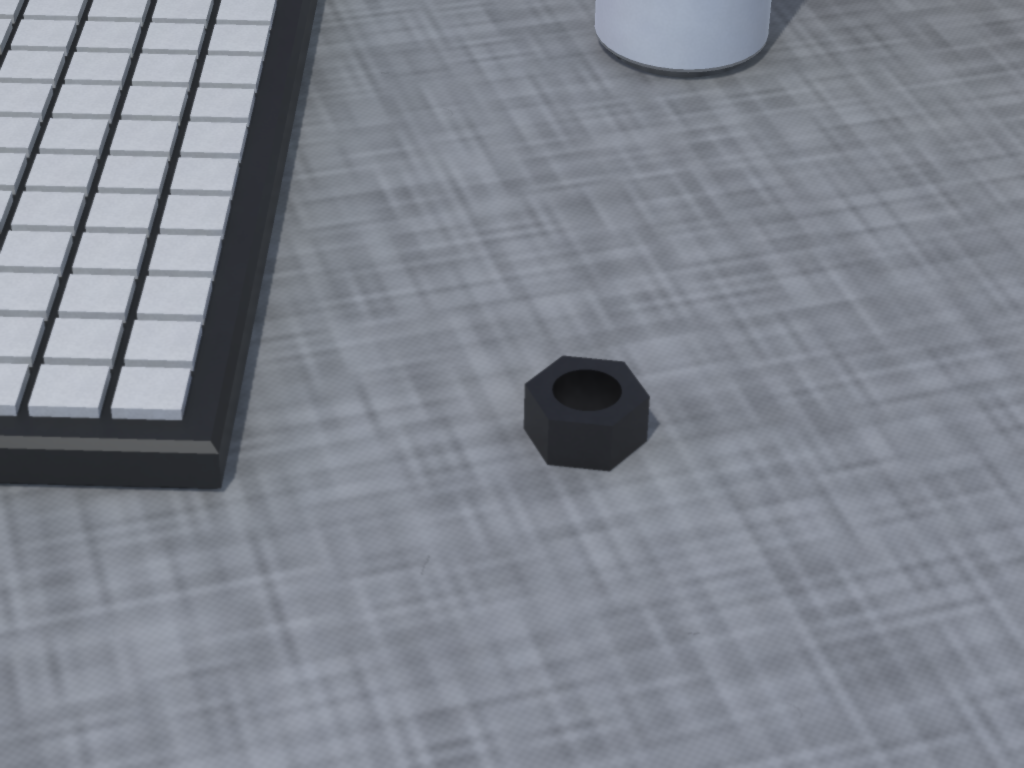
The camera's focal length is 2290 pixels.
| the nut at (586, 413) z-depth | 52.9 cm |
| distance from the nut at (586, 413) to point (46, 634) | 13.2 cm |
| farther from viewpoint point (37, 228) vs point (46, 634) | Point (37, 228) |
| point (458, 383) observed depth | 56.0 cm |
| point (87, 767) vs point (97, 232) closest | Point (87, 767) |
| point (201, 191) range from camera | 59.9 cm |
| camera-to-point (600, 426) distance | 52.6 cm |
